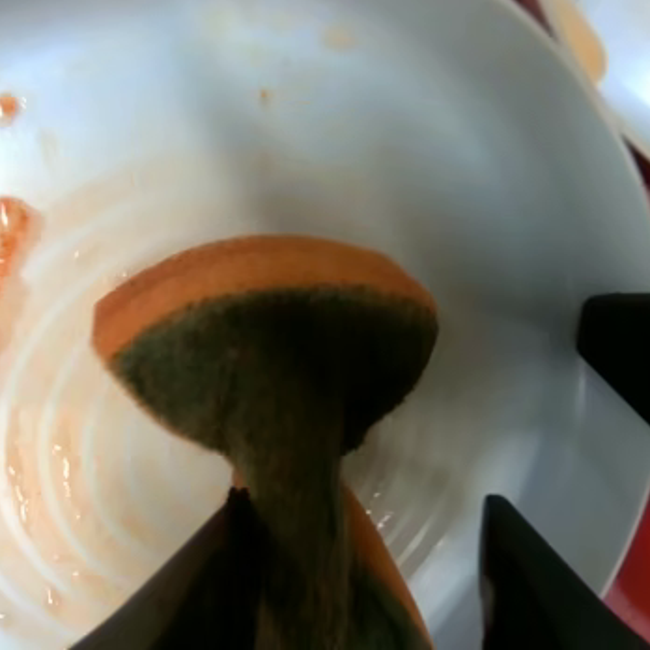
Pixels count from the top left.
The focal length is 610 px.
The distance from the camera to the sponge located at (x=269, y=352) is 0.100 m.
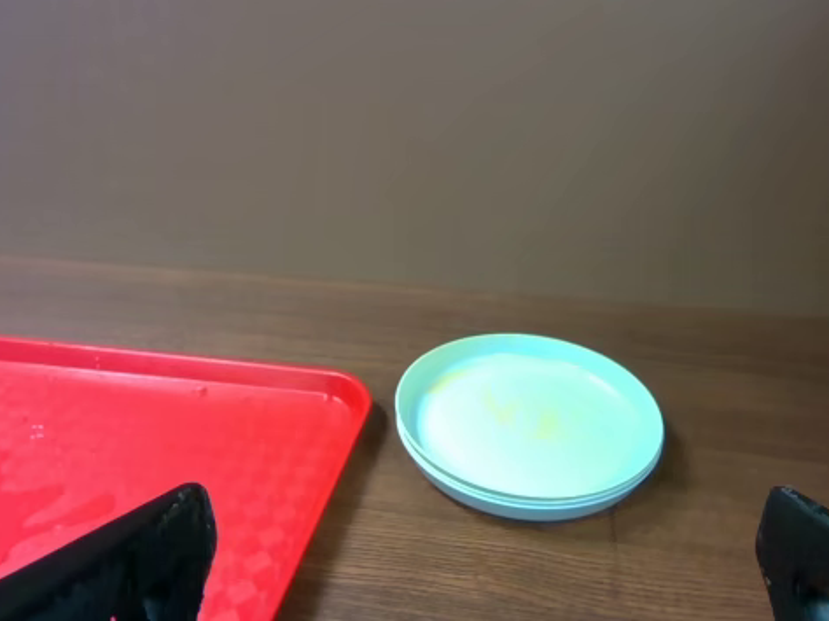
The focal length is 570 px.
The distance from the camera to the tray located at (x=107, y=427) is 0.390 m.
